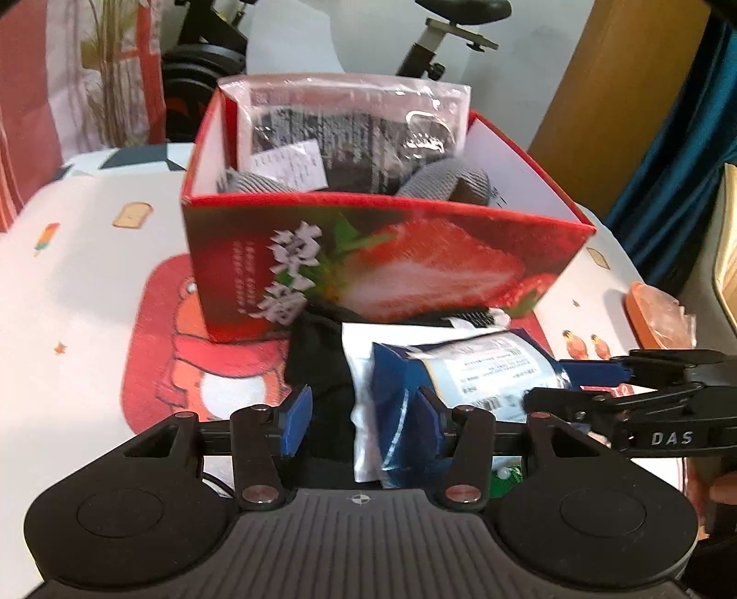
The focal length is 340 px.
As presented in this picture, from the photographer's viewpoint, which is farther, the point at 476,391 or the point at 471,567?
the point at 476,391

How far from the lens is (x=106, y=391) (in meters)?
0.197

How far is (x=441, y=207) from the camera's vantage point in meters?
0.187

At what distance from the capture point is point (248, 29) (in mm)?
600

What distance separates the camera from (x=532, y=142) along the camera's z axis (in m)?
0.672

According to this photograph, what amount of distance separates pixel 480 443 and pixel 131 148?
22.32 inches

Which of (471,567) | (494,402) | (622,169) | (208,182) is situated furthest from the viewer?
(622,169)

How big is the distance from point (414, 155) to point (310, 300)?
213 millimetres

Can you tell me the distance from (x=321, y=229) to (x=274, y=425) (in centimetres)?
11.6

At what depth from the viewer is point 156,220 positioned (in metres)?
0.308

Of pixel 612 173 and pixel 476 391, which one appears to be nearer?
pixel 476 391

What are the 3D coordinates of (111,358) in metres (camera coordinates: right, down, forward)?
(-0.192, 0.037, 0.212)

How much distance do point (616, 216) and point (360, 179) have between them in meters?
0.859

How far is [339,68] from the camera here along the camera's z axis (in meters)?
0.833

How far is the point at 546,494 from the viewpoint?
0.054 m

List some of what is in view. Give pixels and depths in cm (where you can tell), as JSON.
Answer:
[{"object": "black cloth", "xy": [318, 360], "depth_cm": 22.9}, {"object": "blue-and-white packet", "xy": [484, 369], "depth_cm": 19.5}, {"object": "grey knitted sock", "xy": [442, 180], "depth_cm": 31.4}, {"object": "clear packet", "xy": [350, 134]}, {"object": "red strawberry-print box", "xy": [383, 263], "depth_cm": 21.4}]

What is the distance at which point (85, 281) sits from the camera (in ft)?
0.799

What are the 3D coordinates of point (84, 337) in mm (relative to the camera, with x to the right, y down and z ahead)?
(-226, 22, 213)
